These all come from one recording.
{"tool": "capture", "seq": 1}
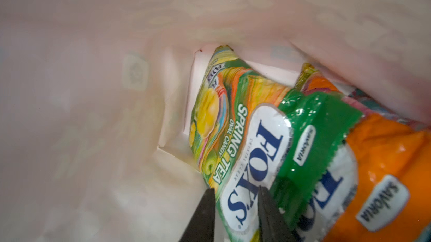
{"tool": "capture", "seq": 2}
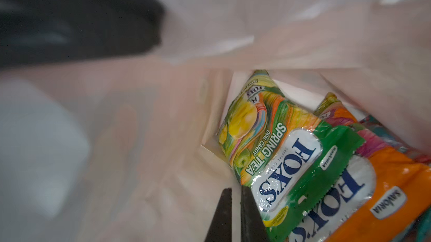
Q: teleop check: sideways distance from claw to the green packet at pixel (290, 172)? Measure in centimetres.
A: 5.2 cm to the right.
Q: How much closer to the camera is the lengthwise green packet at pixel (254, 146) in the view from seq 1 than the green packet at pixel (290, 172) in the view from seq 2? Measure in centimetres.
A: 3.4 cm.
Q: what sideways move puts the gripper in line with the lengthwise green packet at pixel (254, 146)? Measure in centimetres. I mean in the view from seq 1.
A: 1.5 cm to the right.
